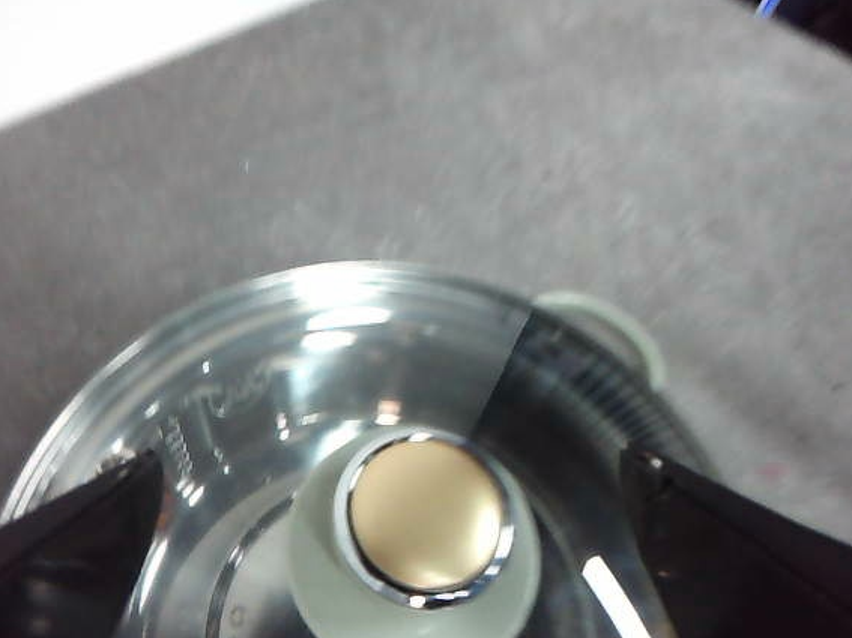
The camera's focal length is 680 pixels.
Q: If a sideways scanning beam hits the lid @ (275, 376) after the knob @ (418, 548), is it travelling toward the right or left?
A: left
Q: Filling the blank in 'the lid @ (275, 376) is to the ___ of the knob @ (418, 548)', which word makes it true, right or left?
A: left
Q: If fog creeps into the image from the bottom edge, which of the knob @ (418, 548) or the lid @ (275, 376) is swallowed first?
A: the knob
